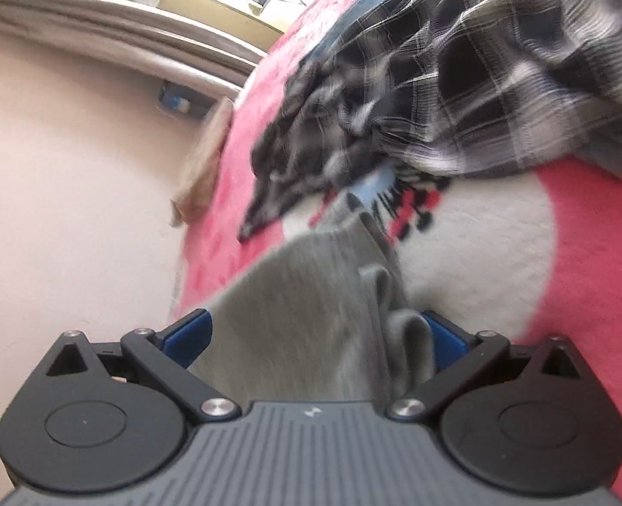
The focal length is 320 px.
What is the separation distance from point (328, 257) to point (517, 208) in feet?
0.280

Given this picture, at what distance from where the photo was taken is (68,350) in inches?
2.86

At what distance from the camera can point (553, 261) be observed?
0.323ft

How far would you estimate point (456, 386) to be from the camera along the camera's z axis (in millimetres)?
65

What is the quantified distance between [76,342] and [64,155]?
65.87 inches

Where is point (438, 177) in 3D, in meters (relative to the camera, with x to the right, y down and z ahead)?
(0.067, -0.039, 0.157)

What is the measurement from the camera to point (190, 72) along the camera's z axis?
4.426 feet

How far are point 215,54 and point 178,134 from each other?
0.494 m

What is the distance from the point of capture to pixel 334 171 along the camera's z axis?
0.785ft

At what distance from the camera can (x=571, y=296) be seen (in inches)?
3.50

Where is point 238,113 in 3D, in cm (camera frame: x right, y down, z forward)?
(-15.7, -30.1, 64.2)

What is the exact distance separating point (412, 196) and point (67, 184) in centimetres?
159.9

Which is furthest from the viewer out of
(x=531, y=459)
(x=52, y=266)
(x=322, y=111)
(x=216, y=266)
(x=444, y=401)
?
(x=52, y=266)

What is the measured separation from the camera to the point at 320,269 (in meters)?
0.136

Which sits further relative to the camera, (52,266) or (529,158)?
(52,266)

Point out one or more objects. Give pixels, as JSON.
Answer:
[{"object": "grey garment", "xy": [307, 291]}]

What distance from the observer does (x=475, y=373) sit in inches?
2.70

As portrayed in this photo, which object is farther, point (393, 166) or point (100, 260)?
point (100, 260)
